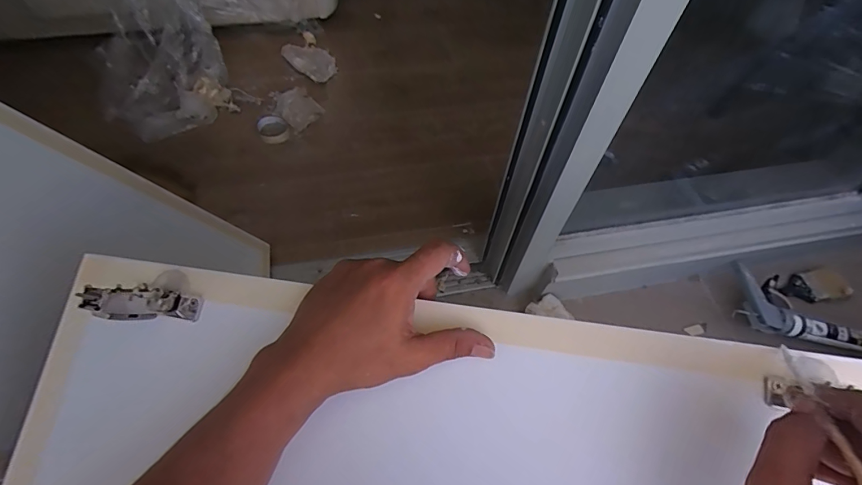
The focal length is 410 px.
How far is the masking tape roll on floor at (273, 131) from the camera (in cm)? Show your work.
Edges: (257, 129), (290, 129)
Actual size ≈ 8.4 cm
Apparent size = 290 - 257 = 33 px
Depth = focal length × actual size / apparent size = 410 × 8.4 / 33 = 104.4 cm
